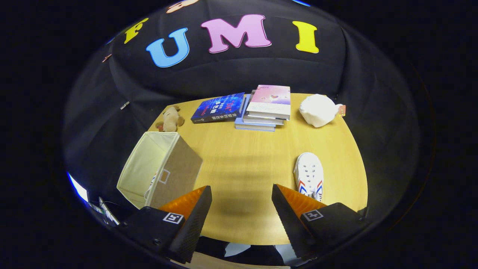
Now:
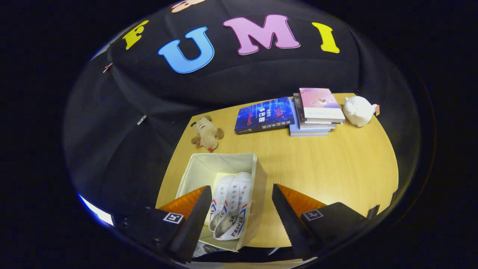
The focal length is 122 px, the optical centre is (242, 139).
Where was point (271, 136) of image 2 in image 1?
[219, 127]
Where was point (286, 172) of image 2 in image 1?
[221, 160]
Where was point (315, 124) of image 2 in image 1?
[259, 118]
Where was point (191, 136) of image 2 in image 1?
[157, 121]
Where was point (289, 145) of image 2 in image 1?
[231, 137]
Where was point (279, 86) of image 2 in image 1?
[244, 82]
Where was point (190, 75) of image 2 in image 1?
[168, 69]
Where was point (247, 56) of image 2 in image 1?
[217, 54]
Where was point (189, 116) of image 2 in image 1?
[165, 105]
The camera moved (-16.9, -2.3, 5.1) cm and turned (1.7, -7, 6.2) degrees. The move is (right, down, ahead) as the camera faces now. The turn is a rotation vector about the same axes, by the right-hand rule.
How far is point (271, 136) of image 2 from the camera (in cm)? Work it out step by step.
In image 1: (219, 127)
Lens distortion: small
Without the rotation = (219, 127) rotated by (-1.7, 7, -6.2) degrees = (233, 133)
Parallax in x = 233 - 271 = -38 px
Pixels from centre = 233 - 242 = -9 px
Depth = (focal length * move right - pixels from centre * move ahead) / parallax = (122 * (-16.9) - (-9) * 5.1) / (-38) = (-2061.8 - (-45.9)) / (-38) = -2015.9 / (-38) = 53.1 cm
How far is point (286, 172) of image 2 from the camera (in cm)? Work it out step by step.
In image 1: (221, 160)
Lens distortion: too large to triangulate
Depth by eye ≈ 38.9 cm
